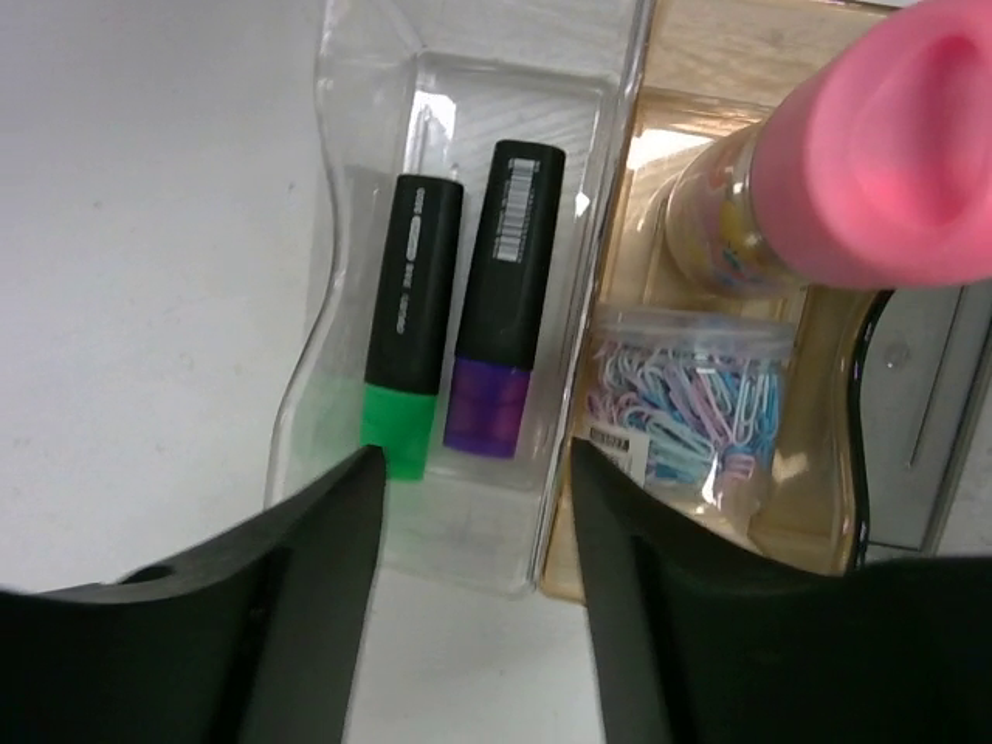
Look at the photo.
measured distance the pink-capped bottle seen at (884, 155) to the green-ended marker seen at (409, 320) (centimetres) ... 14
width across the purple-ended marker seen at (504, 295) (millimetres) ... 25
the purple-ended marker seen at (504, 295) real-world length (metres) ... 0.10
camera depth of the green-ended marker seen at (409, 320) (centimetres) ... 19
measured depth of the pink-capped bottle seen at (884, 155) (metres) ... 0.09
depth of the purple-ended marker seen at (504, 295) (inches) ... 8
